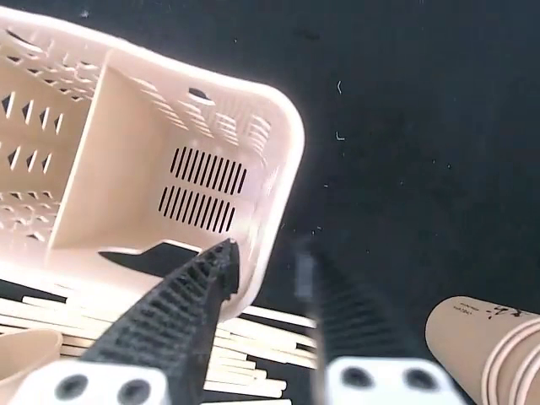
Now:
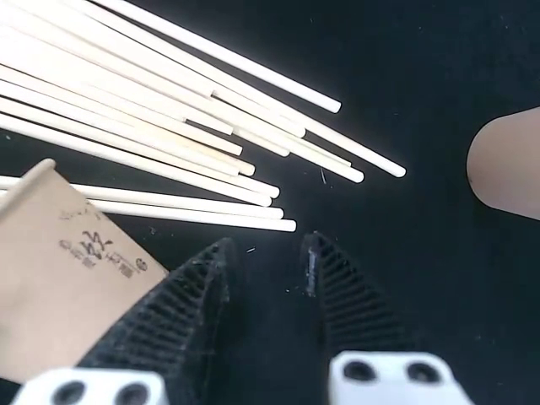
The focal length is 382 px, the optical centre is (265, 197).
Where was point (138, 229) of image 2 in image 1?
out of view
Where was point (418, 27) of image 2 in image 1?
[361, 252]
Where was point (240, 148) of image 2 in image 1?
[254, 364]
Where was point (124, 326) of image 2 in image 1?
on the gripper
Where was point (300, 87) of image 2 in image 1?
[285, 316]
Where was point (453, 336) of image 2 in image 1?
out of view
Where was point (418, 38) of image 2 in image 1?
[363, 259]
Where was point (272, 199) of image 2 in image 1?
[282, 391]
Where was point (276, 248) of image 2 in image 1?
out of view
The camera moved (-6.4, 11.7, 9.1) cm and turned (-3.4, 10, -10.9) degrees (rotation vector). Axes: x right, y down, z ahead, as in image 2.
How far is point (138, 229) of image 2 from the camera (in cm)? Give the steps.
Match in image 1: out of view, so can't triangulate
Estimated depth ≈ 17.7 cm
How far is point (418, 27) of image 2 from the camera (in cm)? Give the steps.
Match in image 1: (361, 252)
Lens distortion: small
With the camera's turn undone = (361, 252) rotated by (3.4, -10, 10.9) degrees = (283, 238)
Disparity in y = 238 - 27 = 211 px
Pixels from centre = 238 - 197 = 41 px
Depth = (focal length * move down - pixels from centre * move ahead) / disparity = (382 * 11.7 - 41 * 9.1) / 211 = (4469.4 - 373.1) / 211 = 4096.3 / 211 = 19.4 cm
